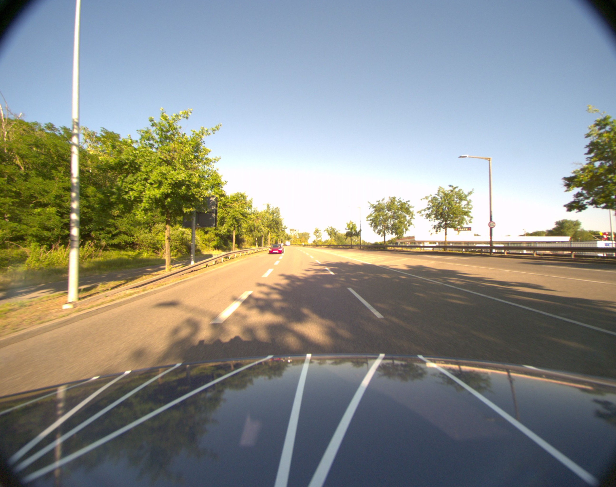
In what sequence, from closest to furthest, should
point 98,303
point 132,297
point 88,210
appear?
point 98,303
point 132,297
point 88,210

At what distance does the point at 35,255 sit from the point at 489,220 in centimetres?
3000

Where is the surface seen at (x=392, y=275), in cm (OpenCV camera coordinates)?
(388, 139, 1007)

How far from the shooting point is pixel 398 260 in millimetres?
17168

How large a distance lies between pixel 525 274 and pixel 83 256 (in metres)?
25.1

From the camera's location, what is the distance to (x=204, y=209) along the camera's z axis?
12.3 m

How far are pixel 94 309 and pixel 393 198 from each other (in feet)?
123

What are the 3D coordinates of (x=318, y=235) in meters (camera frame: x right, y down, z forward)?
(3.14, -3.56, 73.94)

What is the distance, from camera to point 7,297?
21.6ft

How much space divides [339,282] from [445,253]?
62.0ft

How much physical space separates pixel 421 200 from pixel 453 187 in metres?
3.03

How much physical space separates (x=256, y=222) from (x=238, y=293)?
27.5 metres

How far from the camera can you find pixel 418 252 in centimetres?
2651

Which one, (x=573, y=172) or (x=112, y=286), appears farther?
(x=573, y=172)

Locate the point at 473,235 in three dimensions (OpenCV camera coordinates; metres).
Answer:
(32.30, -2.05, 42.63)

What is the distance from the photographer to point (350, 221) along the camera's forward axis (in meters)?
48.8

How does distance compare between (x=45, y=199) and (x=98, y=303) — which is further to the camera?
(x=45, y=199)

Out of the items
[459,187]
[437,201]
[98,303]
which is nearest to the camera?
[98,303]

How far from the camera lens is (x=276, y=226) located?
159 ft

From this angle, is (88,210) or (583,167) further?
(88,210)

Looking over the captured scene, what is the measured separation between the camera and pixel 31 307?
5713 millimetres

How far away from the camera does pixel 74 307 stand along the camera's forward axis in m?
5.61

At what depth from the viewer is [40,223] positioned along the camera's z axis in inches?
476
